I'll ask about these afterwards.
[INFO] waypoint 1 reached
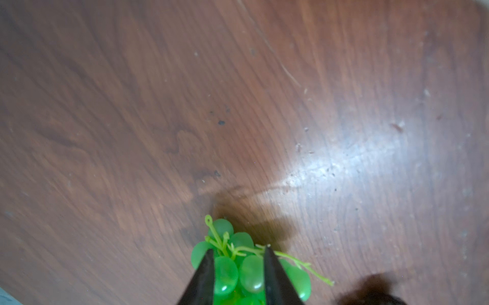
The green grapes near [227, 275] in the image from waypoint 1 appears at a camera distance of 0.10 meters.
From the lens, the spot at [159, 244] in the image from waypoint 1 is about 0.15 meters away.
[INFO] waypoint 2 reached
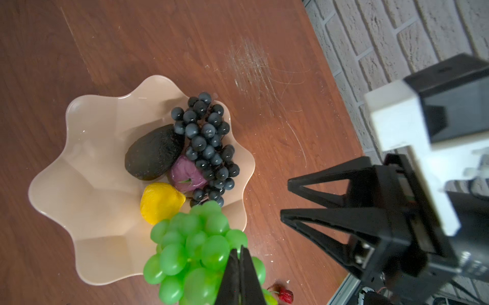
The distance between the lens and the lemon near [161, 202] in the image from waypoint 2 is 0.23 meters.
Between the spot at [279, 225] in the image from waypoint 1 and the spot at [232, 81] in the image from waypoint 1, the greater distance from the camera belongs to the spot at [279, 225] in the image from waypoint 1.
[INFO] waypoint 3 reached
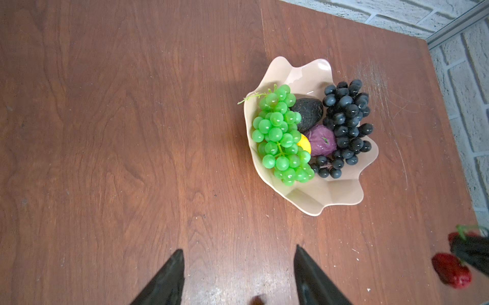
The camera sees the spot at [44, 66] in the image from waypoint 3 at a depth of 0.24 meters.
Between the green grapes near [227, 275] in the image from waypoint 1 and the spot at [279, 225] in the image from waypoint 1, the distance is 0.05 meters.
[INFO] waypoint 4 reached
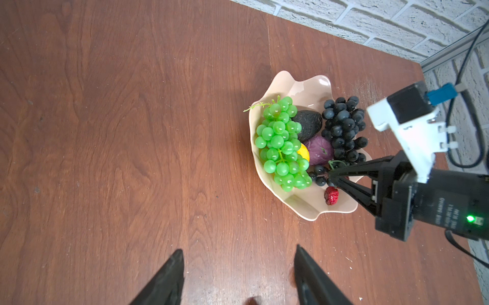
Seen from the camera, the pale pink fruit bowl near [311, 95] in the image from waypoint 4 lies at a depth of 0.34 meters.
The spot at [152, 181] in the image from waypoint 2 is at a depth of 0.26 meters.
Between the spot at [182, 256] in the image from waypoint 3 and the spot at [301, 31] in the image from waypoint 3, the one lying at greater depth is the spot at [301, 31] in the image from waypoint 3.
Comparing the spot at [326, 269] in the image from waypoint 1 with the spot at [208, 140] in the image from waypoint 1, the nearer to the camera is the spot at [208, 140] in the image from waypoint 1.
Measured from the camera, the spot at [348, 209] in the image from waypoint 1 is 0.12 meters away.
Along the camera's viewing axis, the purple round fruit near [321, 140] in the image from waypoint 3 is 0.28 meters out.
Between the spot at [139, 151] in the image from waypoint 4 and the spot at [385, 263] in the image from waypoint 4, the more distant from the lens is the spot at [385, 263] in the image from waypoint 4.
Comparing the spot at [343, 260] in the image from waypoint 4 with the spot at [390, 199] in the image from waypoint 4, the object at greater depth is the spot at [343, 260] in the image from waypoint 4.
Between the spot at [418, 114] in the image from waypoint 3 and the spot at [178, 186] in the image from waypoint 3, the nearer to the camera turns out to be the spot at [178, 186] in the image from waypoint 3.
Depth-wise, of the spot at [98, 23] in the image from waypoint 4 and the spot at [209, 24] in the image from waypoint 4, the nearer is the spot at [98, 23] in the image from waypoint 4.
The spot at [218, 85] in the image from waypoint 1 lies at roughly 0.10 meters from the camera.
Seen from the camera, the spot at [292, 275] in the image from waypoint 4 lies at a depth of 0.30 meters.
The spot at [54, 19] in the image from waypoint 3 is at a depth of 0.25 meters.
